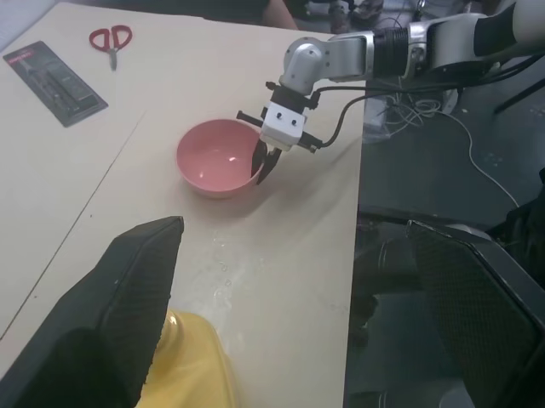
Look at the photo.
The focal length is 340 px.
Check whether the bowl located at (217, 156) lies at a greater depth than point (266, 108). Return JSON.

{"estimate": true}

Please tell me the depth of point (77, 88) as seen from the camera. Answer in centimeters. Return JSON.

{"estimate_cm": 60.6}

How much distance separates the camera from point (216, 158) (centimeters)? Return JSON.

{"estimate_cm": 51.3}

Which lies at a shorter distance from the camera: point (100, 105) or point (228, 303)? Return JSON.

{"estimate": "point (228, 303)"}

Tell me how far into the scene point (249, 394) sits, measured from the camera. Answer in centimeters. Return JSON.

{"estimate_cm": 36.1}

